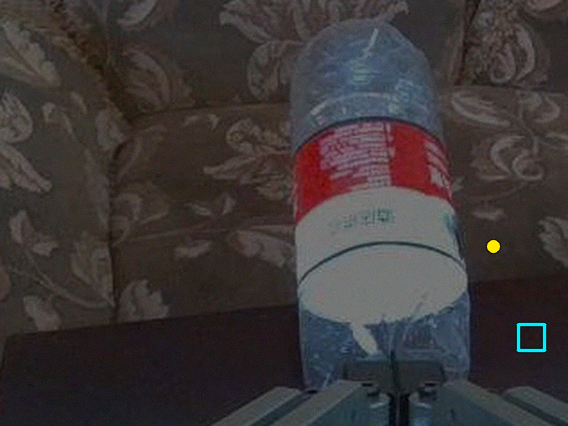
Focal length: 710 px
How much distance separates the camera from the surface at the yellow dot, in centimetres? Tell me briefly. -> Close to 90.7 centimetres.
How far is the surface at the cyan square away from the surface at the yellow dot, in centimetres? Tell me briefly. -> The distance is about 63.6 centimetres.
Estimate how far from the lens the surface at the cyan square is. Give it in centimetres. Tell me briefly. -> Close to 29.4 centimetres.
